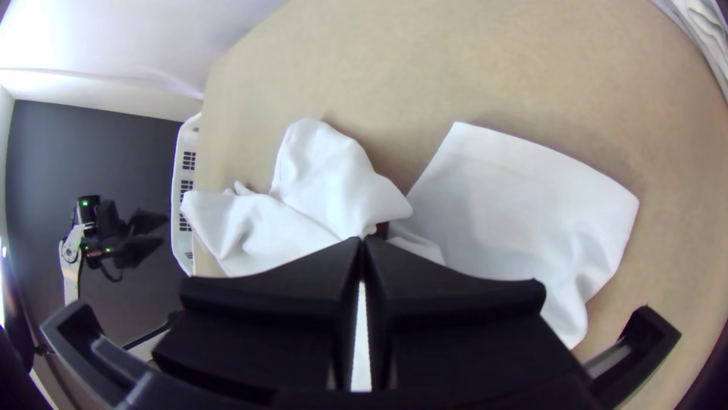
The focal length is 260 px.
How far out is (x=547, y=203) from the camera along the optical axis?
0.496 feet

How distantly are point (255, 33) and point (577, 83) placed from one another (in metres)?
0.562

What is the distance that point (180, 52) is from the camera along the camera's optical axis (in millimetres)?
637

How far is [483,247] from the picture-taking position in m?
0.179

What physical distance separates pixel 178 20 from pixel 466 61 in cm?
74.3

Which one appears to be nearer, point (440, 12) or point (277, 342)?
point (277, 342)

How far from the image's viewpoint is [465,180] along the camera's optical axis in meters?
0.191

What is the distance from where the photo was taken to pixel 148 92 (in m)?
0.853

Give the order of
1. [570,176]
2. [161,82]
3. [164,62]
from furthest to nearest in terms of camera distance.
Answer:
[161,82] > [164,62] > [570,176]

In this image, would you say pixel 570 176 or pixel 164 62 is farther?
pixel 164 62

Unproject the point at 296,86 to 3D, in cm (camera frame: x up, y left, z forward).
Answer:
(12.2, 9.6, 34.1)

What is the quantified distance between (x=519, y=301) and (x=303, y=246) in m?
0.220

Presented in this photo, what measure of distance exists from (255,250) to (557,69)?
34.4 cm

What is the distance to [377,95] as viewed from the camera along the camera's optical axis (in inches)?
9.95

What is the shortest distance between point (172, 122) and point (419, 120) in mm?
1706

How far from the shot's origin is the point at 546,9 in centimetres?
14.7

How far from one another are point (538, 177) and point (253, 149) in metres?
0.396

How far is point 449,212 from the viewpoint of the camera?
0.652 feet

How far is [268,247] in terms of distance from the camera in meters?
0.261

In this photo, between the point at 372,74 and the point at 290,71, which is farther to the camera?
the point at 290,71

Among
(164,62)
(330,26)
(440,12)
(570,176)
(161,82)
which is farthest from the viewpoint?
(161,82)

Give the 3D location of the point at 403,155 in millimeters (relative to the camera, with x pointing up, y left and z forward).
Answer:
(17, -35, 230)

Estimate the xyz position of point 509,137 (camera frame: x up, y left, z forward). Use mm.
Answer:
(26, -102, 161)
